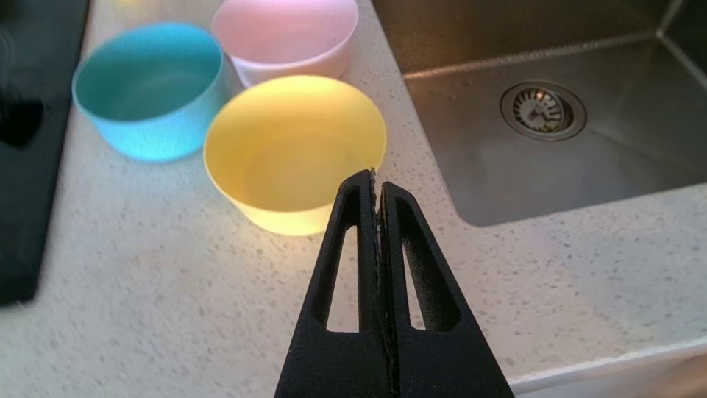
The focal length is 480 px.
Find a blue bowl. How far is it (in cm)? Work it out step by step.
Location: (149, 83)
Edges: (103, 136), (217, 42)
Span in the image = √((217 - 103)² + (136 - 42)²) = 148 px
True span ≈ 11.3 cm
Distance from the camera = focal length · true span / span in the image = 480 · 11.3 / 148 = 36.6 cm
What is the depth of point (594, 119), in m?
0.634
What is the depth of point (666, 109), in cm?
63.6
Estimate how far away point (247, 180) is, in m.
0.352
